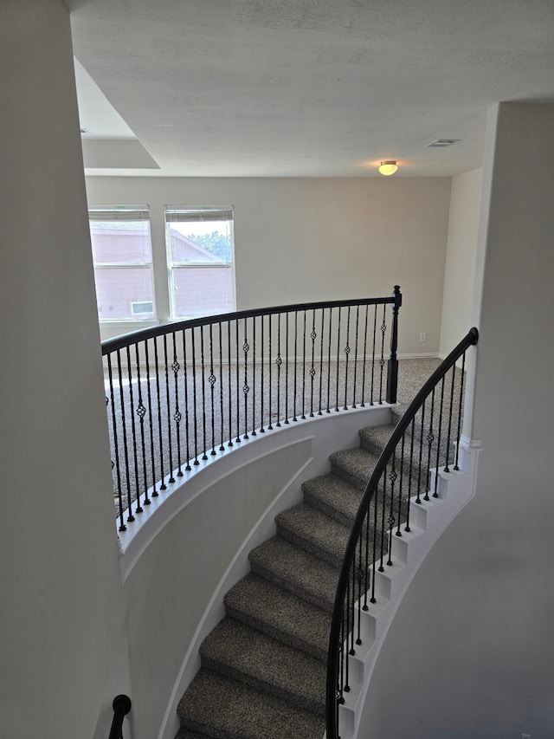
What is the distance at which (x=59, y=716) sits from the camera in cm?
138

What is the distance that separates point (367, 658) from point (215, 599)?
1149mm

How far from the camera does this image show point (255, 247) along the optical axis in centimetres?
584

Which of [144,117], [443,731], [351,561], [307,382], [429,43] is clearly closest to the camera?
[429,43]

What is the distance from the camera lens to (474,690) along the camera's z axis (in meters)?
3.66

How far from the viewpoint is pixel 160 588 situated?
9.16 feet

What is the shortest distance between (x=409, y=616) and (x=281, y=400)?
2.14m

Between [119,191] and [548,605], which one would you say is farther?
[119,191]

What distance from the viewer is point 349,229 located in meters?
5.87

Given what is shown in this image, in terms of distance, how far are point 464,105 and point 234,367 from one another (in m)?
3.90

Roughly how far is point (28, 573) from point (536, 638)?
149 inches

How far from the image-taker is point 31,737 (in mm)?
1185

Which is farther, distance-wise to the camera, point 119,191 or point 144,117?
point 119,191

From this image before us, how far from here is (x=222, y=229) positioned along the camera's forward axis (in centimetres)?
581

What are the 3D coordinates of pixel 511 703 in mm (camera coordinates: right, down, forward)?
(1784, 2546, 3738)

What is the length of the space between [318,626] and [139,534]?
1.64 meters

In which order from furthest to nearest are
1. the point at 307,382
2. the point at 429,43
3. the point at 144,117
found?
1. the point at 307,382
2. the point at 144,117
3. the point at 429,43

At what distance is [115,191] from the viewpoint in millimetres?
5598

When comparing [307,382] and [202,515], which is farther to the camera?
[307,382]

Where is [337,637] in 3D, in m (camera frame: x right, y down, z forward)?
(0.29, 1.31, 2.40)

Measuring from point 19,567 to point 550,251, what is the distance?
3.24 m

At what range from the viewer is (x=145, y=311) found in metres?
5.94

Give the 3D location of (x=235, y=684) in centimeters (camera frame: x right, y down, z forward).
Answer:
(-29, 214, 333)
